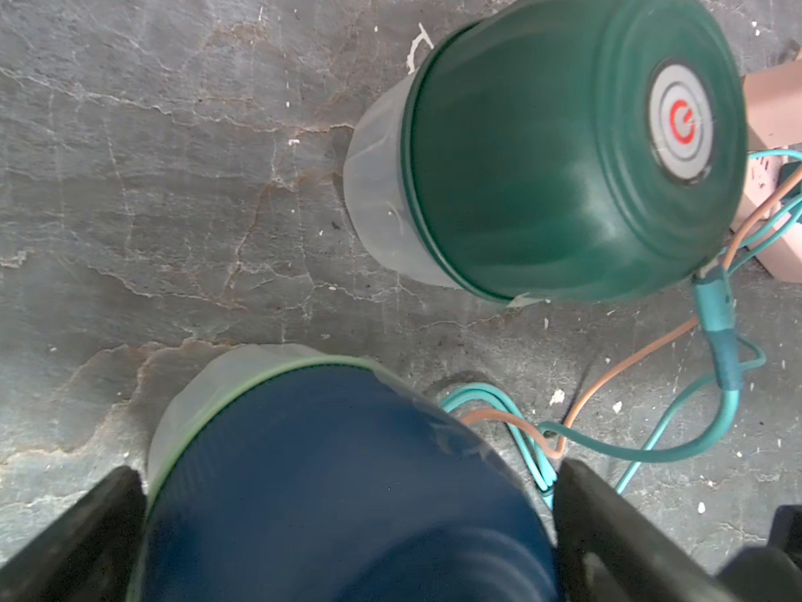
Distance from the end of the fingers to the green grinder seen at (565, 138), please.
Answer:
3.4 in
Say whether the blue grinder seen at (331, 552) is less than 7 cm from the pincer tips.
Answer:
Yep
